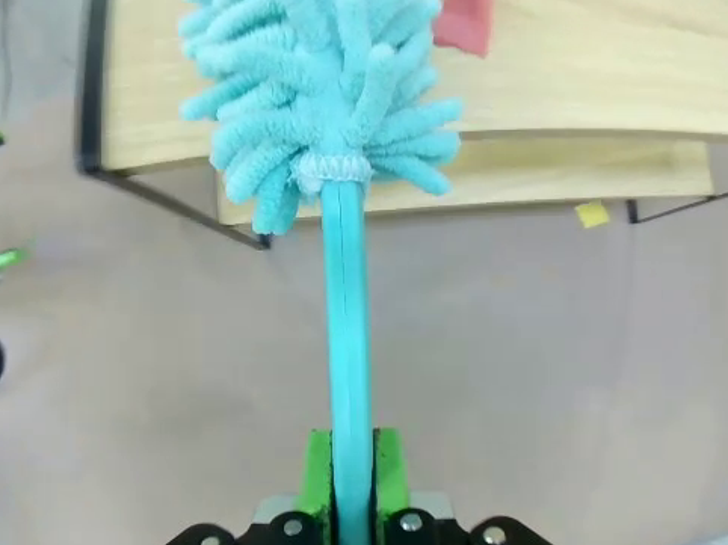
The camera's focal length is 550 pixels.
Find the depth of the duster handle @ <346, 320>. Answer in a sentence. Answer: The range from the camera to the duster handle @ <346, 320> is 4.7 in.
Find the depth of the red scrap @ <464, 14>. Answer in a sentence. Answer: The range from the camera to the red scrap @ <464, 14> is 8.1 in.
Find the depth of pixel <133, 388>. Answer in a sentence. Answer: The range from the camera to pixel <133, 388> is 21.2 in.
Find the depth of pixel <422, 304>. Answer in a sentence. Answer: The range from the camera to pixel <422, 304> is 21.4 in.
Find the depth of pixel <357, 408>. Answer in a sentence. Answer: The range from the camera to pixel <357, 408> is 4.6 in.
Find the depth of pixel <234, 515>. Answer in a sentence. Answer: The range from the camera to pixel <234, 515> is 21.0 in.
